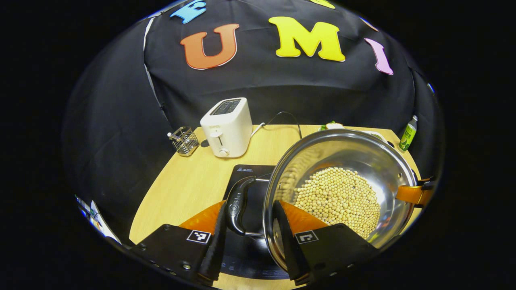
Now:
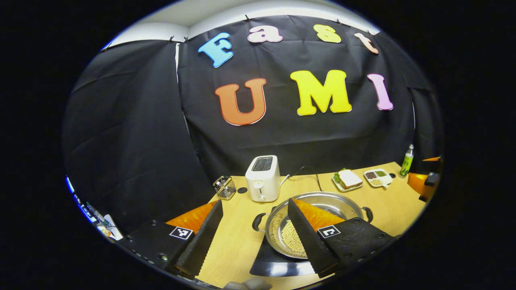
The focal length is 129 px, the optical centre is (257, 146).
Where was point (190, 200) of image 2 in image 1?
[159, 163]
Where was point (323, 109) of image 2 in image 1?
[309, 53]
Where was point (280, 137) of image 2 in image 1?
[253, 79]
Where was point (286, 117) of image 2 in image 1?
[262, 58]
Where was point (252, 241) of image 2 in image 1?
hidden
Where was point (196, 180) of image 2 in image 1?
[163, 139]
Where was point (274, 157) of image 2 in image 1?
[243, 99]
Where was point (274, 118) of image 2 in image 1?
[246, 58]
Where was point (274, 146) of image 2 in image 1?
[246, 88]
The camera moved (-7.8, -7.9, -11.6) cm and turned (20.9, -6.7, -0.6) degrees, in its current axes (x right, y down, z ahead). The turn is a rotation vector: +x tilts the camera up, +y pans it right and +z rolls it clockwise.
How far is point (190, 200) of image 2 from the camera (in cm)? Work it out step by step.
Match in image 1: (159, 163)
Lens distortion: too large to triangulate
Depth ~ 71.8 cm
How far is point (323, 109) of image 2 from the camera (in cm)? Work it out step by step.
Match in image 1: (309, 53)
Lens distortion: too large to triangulate
Depth ~ 63.6 cm
